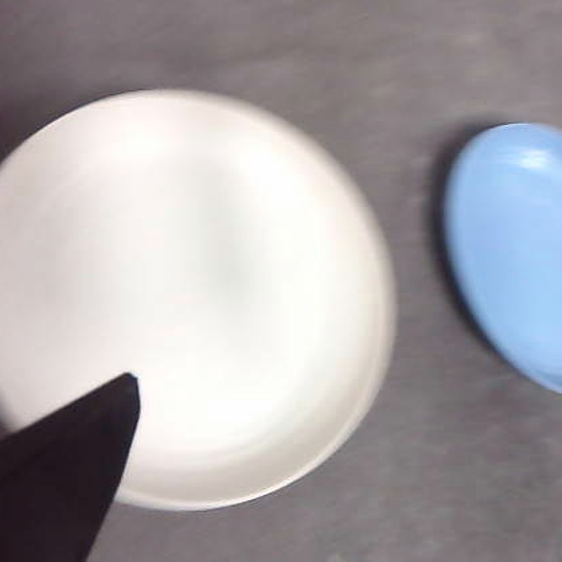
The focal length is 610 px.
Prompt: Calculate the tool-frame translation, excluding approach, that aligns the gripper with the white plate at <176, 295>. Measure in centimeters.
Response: Left: 9.7 centimeters, down: 6.3 centimeters.

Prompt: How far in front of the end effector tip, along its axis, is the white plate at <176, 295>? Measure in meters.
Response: 0.174 meters.

